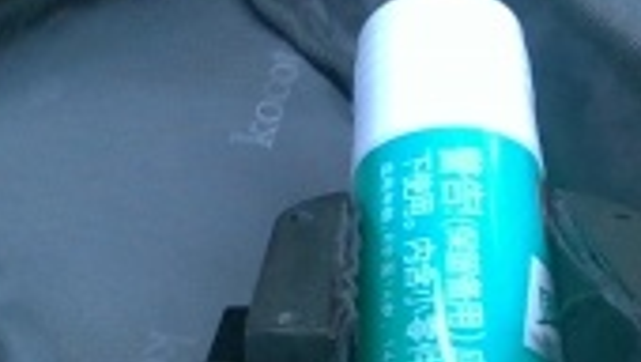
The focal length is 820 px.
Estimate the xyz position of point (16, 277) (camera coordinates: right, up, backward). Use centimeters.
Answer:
(-5.5, -1.8, -15.3)

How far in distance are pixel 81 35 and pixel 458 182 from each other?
0.119 metres

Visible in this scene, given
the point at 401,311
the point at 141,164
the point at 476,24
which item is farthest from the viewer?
the point at 141,164

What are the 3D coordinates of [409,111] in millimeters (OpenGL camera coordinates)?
(11, 8, -100)

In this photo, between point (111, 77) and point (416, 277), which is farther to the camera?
point (111, 77)

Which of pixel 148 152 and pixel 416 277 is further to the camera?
pixel 148 152

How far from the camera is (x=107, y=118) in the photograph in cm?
17.2

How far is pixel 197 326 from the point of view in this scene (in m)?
0.147

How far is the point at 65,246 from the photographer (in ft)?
0.514

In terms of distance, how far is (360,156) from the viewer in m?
0.106

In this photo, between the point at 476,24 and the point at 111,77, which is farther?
the point at 111,77

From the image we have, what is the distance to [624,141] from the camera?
134mm

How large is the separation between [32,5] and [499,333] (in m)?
0.141

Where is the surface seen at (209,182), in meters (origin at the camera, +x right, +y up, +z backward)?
(-0.021, -0.001, -0.163)

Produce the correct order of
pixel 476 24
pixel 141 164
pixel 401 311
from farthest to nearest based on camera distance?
1. pixel 141 164
2. pixel 476 24
3. pixel 401 311

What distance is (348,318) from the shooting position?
7.8cm

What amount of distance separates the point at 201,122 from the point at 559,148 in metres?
0.072

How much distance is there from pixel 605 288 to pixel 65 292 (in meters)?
0.105

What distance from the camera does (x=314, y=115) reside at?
0.554ft

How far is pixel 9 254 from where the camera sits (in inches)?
6.14

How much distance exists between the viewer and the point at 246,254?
0.154 meters

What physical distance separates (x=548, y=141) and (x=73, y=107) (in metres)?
0.096
